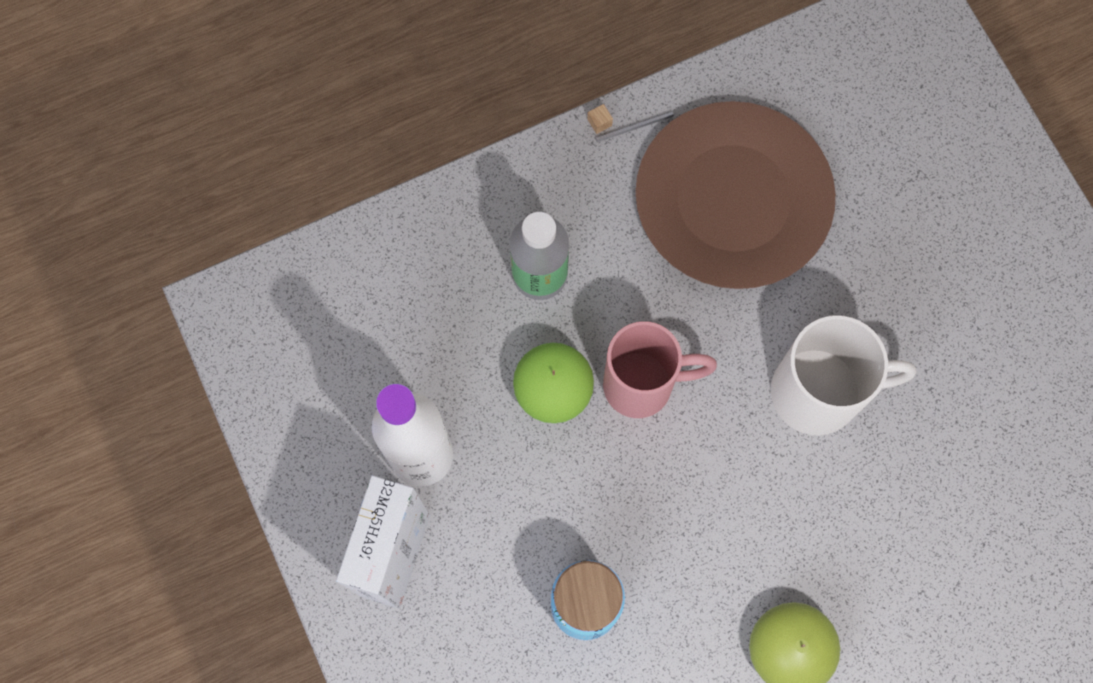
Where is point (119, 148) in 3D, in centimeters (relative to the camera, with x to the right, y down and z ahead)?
(-70.2, -31.7, 227.8)

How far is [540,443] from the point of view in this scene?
4.326 feet

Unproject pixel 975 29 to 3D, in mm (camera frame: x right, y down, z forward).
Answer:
(443, -322, 1430)

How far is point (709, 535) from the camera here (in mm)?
1296

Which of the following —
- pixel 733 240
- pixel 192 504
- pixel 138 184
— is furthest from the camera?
pixel 138 184

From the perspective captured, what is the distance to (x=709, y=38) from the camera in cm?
232.8

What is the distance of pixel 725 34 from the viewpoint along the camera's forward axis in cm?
232.9

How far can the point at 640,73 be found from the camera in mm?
2311

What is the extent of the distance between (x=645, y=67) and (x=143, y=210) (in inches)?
33.71

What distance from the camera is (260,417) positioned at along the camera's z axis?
1.33 m

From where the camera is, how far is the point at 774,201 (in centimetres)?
137.7

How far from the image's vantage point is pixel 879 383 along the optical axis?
1.22 metres

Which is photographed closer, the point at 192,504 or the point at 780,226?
the point at 780,226

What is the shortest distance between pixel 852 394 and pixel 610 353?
257mm

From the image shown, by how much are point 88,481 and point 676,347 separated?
4.064 ft

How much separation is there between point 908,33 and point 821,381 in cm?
38.5

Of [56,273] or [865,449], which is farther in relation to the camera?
[56,273]
